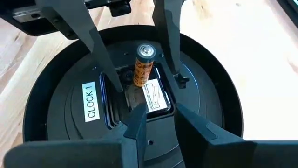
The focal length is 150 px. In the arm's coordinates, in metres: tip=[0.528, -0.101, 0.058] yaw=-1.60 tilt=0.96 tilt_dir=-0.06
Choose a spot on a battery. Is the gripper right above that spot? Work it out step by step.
Battery: at (142, 67)
Spot straight below the gripper: (158, 125)
Error right in the picture ≈ -0.016 m
Error up in the picture ≈ 0.034 m
Picture right, in the arm's axes = (cos(yaw), sin(yaw)) = (cos(-1.60), sin(-1.60)) = (-0.029, -1.000)
Picture up, in the arm's axes = (-sin(yaw), cos(yaw)) = (1.000, -0.029)
Move = error right · picture right + error up · picture up = -0.016 · (-0.029, -1.000) + 0.034 · (1.000, -0.029) = (0.034, 0.015) m
Goal = tip + move = (0.528, -0.101) + (0.034, 0.015) = (0.562, -0.086) m
Length of the move = √(0.034² + 0.015²) = 0.037 m
Lined up (within 0.02 m)? 0.037 ≥ 0.02, so no
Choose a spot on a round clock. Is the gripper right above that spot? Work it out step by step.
Round clock: at (69, 116)
Spot straight below the gripper: (158, 125)
Error right in the picture ≈ -0.081 m
Error up in the picture ≈ 0.008 m
Picture right, in the arm's axes = (cos(yaw), sin(yaw)) = (cos(-1.60), sin(-1.60)) = (-0.029, -1.000)
Picture up, in the arm's axes = (-sin(yaw), cos(yaw)) = (1.000, -0.029)
Move = error right · picture right + error up · picture up = -0.081 · (-0.029, -1.000) + 0.008 · (1.000, -0.029) = (0.010, 0.081) m
Goal = tip + move = (0.528, -0.101) + (0.010, 0.081) = (0.538, -0.020) m
Length of the move = √(0.010² + 0.081²) = 0.082 m
Lined up (within 0.02 m)? 0.082 ≥ 0.02, so no
